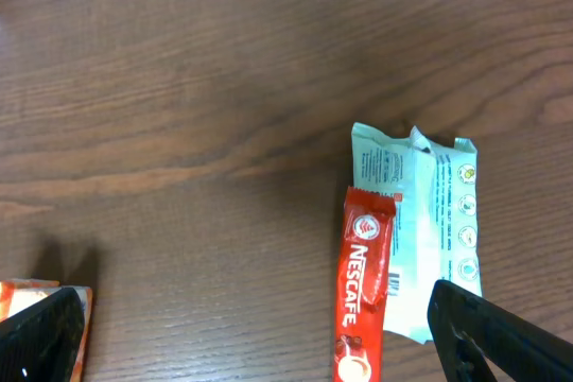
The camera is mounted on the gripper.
For this image, determine the depth of the white packet located at (401, 166). Answer in mm. Reply in plain English.
=> The camera is 218 mm from the white packet located at (401, 166).
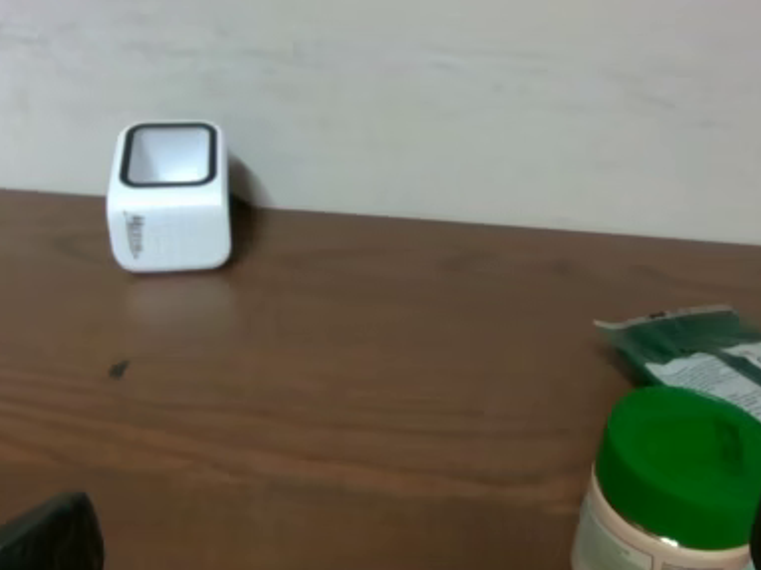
For this image, determine the depth of the green lid. Answer in mm. Reply in plain English.
=> The camera is 235 mm from the green lid.
